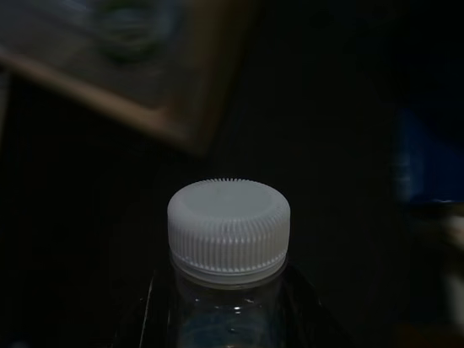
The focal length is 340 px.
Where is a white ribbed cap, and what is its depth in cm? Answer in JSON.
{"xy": [229, 225], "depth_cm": 6.8}
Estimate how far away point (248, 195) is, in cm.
7.9
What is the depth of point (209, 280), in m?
0.072
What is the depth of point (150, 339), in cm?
7.1
